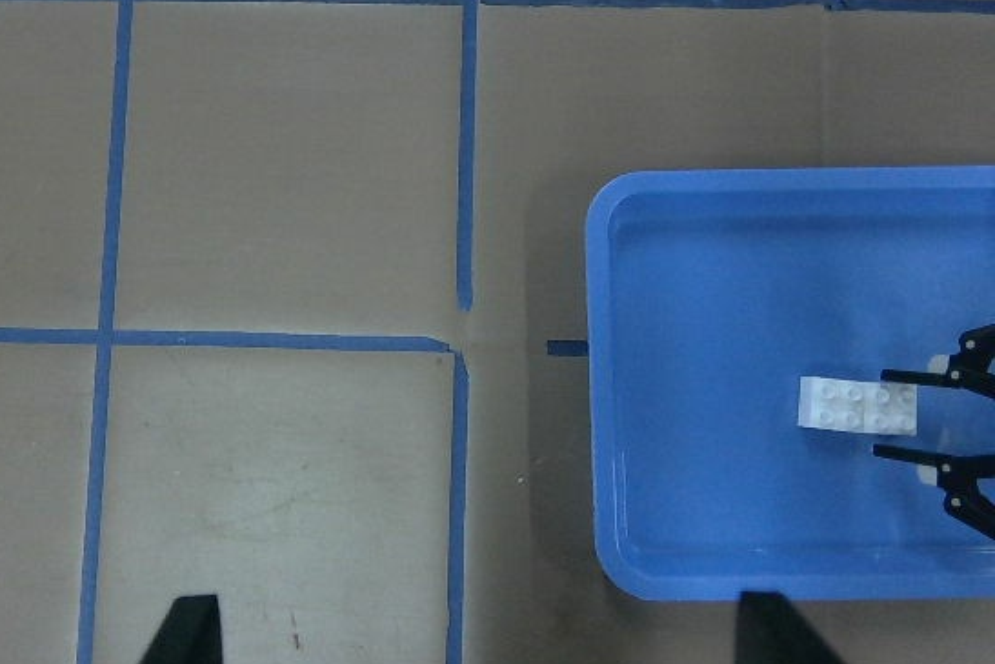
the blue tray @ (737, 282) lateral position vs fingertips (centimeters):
right by 20
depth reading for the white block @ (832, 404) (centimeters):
53
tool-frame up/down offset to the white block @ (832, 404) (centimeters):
down by 5
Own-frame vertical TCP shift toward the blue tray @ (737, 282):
up
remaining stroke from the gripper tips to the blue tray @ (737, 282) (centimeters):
40
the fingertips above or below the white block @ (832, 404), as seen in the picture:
below
